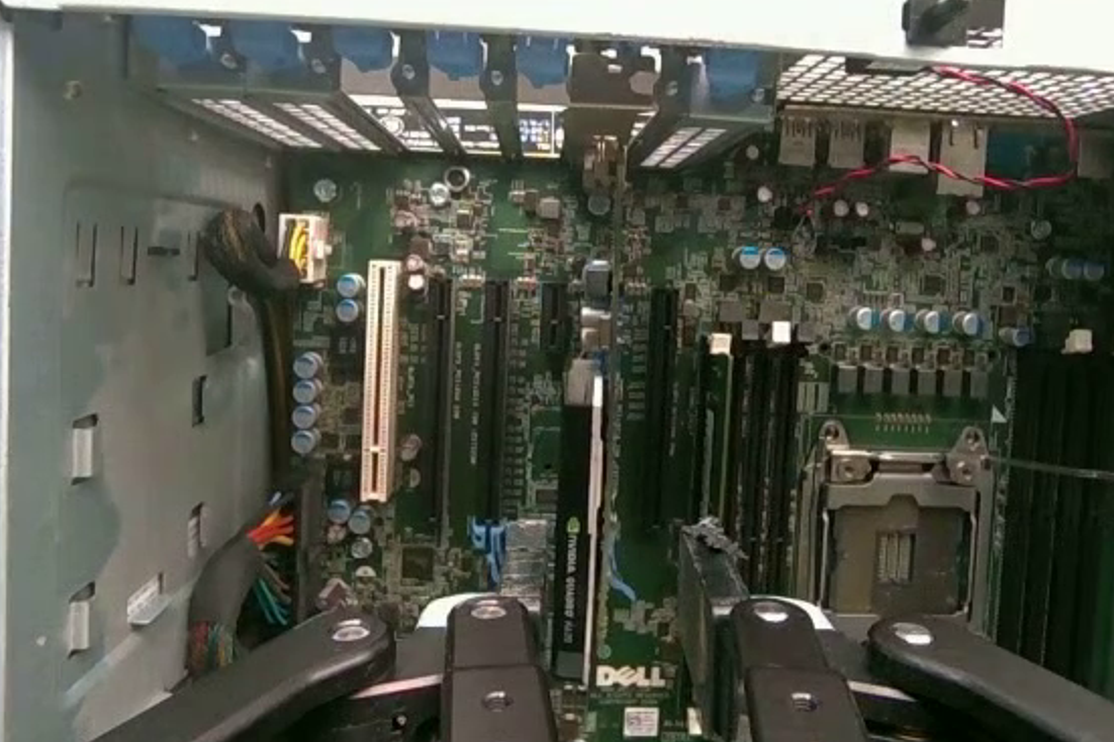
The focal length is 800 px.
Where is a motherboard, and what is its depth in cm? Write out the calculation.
Pixel: (635, 296)
Edge pixels: (305, 461), (1014, 424)
Span in pixels = sqrt((1014 - 305)**2 + (461 - 424)**2) = 710 px
Physical span ~ 27.0 cm
Depth = focal length * physical span / span in pixels = 800 * 27.0 / 710 = 30.4 cm
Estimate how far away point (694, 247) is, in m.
0.30
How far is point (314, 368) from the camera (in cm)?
28.6
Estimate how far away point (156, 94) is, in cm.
18.8
